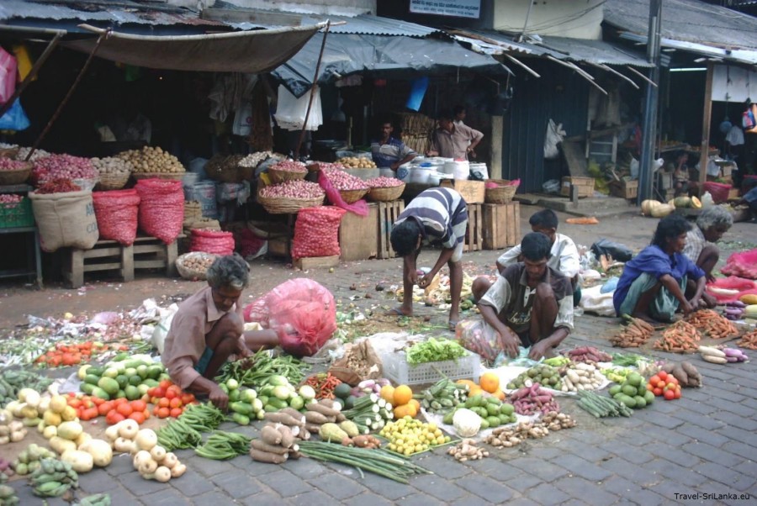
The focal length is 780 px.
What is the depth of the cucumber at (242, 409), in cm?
483.6
